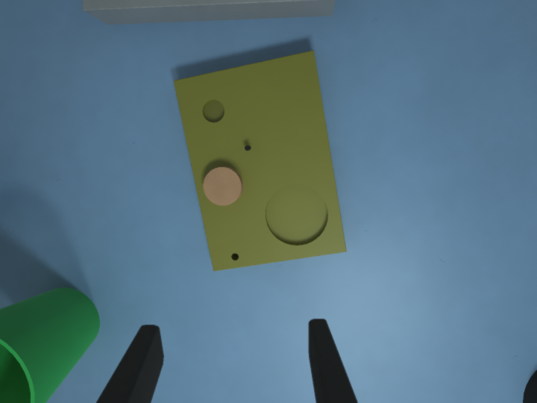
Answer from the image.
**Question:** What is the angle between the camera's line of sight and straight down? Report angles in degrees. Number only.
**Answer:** 11

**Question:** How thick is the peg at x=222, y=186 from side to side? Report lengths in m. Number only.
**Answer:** 0.03

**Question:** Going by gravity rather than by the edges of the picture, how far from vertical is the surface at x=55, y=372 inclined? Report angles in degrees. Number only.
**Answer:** 8

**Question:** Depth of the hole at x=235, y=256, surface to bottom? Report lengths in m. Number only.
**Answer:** 0.01

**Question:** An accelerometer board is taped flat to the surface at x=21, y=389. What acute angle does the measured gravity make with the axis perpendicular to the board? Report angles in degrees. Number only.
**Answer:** 83

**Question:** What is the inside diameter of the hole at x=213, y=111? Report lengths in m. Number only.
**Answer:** 0.02

